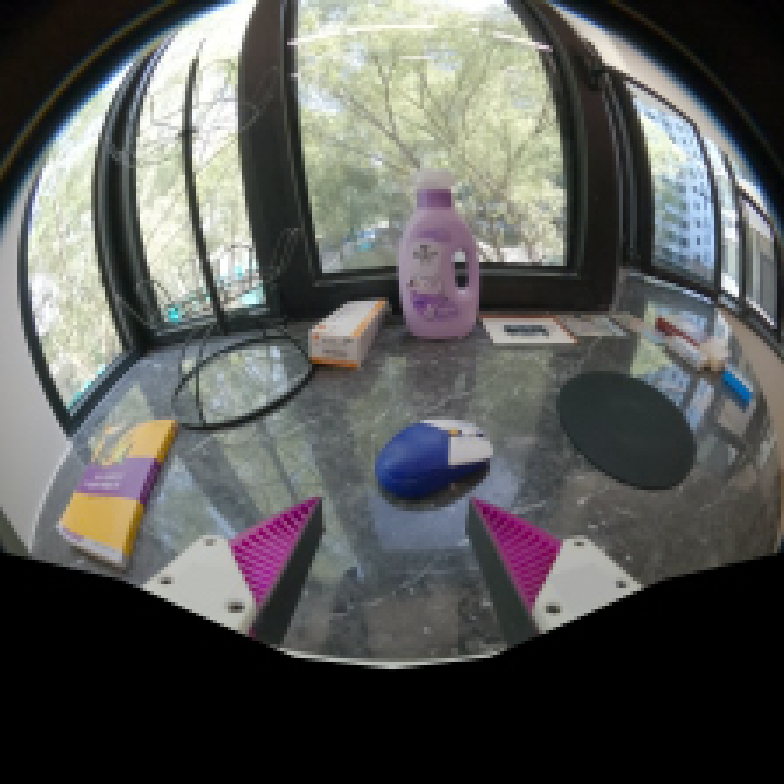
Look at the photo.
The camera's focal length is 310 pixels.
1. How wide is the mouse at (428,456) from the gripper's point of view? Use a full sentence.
The width of the mouse at (428,456) is 6 cm.
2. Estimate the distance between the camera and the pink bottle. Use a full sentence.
In camera coordinates, the pink bottle has a depth of 45 cm.
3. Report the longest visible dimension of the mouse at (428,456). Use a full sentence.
The real-world length of the mouse at (428,456) comes to approximately 9 cm.
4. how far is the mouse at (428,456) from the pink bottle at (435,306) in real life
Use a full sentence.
The distance separating the pink bottle at (435,306) and the mouse at (428,456) is roughly 28 cm.
